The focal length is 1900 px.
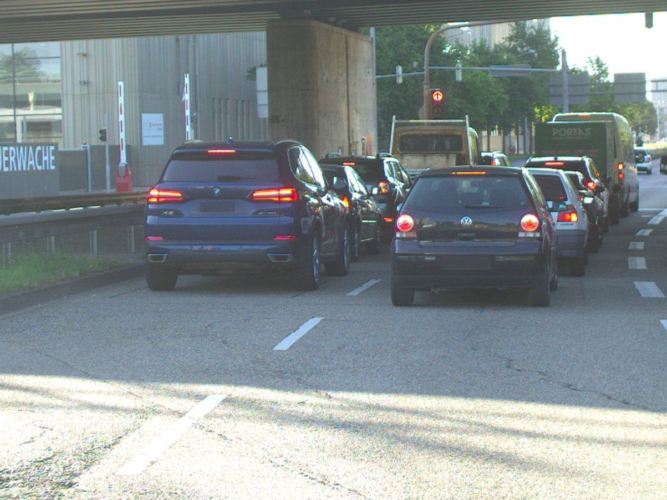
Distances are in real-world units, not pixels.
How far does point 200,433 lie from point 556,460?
6.56 ft

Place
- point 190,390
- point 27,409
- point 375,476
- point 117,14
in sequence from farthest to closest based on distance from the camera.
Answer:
point 117,14
point 190,390
point 27,409
point 375,476

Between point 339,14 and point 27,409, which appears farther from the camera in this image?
point 339,14

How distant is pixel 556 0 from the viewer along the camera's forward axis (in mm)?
46590

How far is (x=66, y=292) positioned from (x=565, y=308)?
18.4 ft

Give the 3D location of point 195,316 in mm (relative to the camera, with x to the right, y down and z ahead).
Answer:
(-1299, 625, 17895)

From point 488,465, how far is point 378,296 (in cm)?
1090

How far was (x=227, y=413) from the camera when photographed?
11.2 meters

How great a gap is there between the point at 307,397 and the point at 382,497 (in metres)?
3.52

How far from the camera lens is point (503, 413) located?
11244 millimetres

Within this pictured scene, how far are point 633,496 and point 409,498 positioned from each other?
3.31ft

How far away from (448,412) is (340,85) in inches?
1385

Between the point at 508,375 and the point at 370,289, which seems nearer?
the point at 508,375

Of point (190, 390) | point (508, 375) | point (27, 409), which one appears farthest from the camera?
point (508, 375)

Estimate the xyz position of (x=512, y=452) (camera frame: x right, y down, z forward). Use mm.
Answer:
(912, 1026, 9697)

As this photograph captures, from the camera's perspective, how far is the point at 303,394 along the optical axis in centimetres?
1215

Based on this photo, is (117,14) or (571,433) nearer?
(571,433)

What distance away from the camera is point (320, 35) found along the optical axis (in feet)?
148

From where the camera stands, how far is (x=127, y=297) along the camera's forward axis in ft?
66.7

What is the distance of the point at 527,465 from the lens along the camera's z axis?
9425 millimetres

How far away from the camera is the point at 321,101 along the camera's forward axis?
4515 cm

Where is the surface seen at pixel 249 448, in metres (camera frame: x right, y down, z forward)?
(-0.44, 1.03, 9.92)

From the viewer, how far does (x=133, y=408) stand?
11.3 meters
